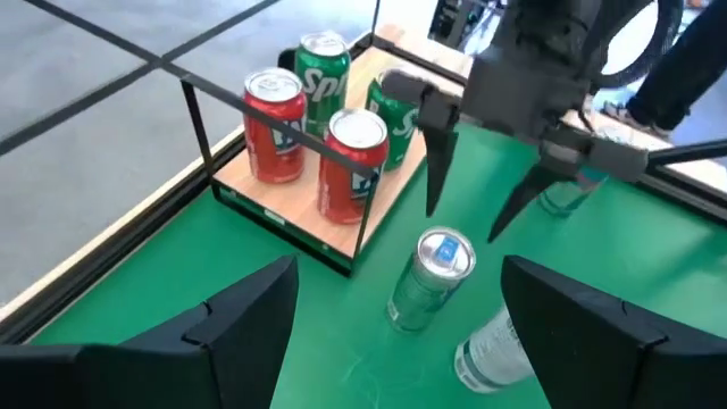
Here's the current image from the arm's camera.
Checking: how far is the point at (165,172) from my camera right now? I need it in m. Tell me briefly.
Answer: Roughly 1.56 m from the viewpoint.
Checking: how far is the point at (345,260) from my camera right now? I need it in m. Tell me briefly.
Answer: Roughly 0.42 m from the viewpoint.
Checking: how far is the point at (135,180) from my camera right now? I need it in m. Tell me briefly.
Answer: Roughly 1.51 m from the viewpoint.
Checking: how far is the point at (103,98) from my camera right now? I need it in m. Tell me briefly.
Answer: Roughly 1.79 m from the viewpoint.
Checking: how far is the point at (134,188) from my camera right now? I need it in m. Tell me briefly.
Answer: Roughly 1.48 m from the viewpoint.
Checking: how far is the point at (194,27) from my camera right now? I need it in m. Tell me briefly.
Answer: Roughly 2.35 m from the viewpoint.
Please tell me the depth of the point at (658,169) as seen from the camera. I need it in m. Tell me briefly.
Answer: 0.63 m.
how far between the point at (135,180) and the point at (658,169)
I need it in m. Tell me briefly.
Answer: Somewhere around 1.71 m.
